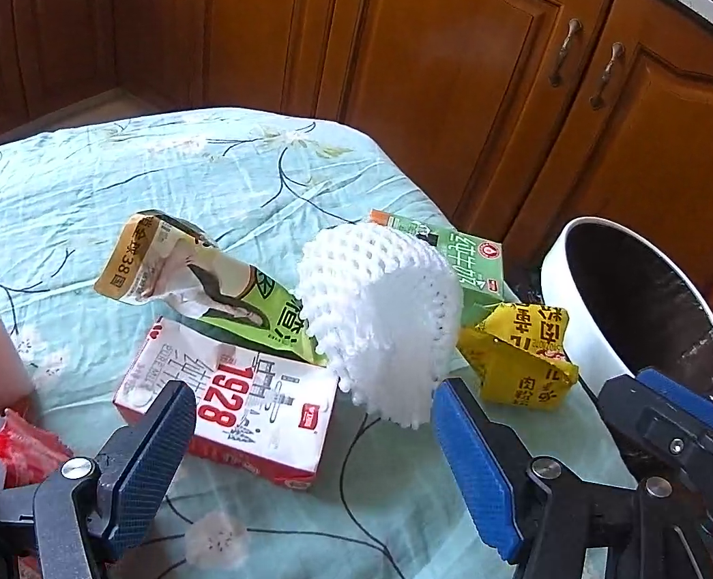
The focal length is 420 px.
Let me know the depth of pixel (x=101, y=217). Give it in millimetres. 236mm
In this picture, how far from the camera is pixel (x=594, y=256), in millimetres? 335mm
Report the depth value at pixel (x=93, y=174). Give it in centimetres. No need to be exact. 26cm
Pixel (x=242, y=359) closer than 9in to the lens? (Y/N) Y
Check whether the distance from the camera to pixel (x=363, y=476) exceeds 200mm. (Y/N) N
